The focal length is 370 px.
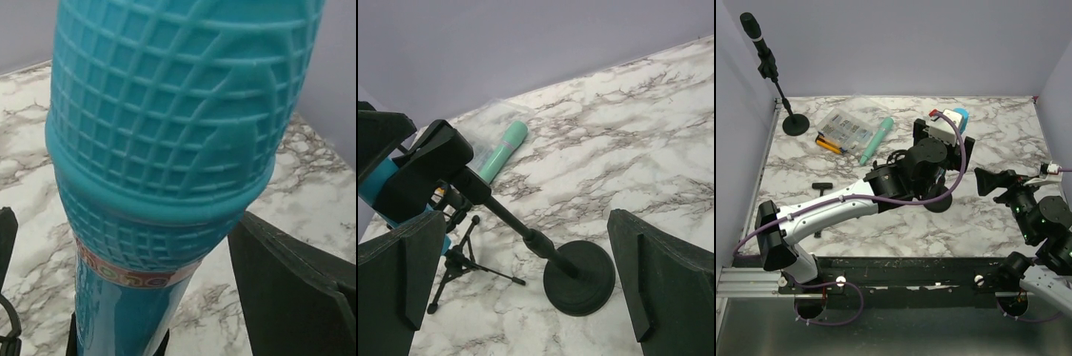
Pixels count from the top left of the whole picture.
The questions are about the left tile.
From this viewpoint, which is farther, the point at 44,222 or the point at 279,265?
the point at 44,222

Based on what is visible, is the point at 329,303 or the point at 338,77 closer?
the point at 329,303

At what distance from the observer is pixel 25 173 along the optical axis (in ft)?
1.77

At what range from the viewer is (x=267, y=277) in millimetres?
109

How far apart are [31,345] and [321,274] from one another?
428 mm

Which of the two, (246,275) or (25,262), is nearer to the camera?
(246,275)

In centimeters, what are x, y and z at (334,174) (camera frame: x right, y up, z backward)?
(25.2, 0.6, -63.0)

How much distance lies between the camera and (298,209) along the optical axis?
0.58 metres

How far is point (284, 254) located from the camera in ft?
0.33

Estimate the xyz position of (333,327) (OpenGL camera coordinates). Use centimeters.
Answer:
(3.0, -2.8, -7.4)

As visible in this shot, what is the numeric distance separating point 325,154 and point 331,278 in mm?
608

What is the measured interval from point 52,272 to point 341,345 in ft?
1.48

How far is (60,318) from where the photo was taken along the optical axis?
0.44 meters

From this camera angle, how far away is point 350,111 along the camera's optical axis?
25.19 inches

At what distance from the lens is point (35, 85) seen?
638 mm

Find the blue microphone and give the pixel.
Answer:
(180, 104)

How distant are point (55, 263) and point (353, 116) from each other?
0.52m

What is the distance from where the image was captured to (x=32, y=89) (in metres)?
0.63
